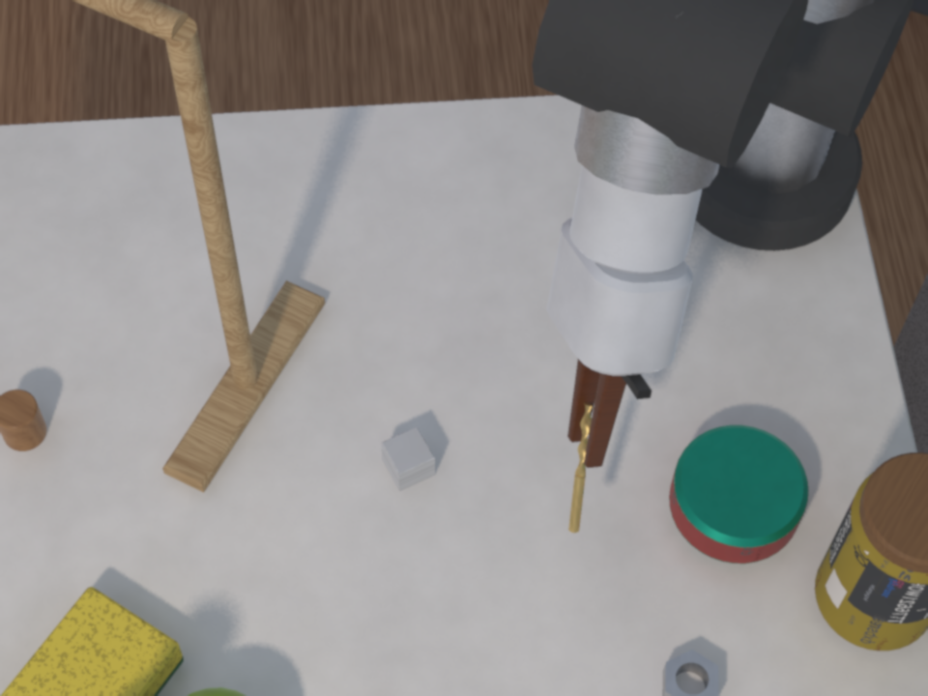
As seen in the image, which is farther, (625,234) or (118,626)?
(118,626)

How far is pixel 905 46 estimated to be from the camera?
217.1cm

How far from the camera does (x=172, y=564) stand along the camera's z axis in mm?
1119

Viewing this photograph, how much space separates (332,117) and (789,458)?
16.54 inches

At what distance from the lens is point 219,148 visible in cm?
127.8

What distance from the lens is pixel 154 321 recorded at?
120.6 cm

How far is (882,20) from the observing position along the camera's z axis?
107.8 centimetres

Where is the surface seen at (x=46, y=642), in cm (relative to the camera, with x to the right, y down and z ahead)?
(-25.0, 17.6, 106.4)

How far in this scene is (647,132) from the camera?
88.8 centimetres

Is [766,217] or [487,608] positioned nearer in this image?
[487,608]

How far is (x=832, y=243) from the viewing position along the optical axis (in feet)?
4.092

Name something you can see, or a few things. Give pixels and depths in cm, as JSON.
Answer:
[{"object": "block", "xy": [408, 458], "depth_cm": 113.0}, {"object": "cylinder", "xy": [21, 420], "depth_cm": 112.8}]

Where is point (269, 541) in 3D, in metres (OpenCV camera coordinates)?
(-0.124, 0.123, 1.128)

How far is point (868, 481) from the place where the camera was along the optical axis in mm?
1006

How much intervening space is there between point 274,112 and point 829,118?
0.411m

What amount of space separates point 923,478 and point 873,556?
0.174 feet

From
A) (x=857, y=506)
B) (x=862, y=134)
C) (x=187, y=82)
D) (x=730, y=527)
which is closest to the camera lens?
(x=187, y=82)

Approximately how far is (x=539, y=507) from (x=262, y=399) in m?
0.197
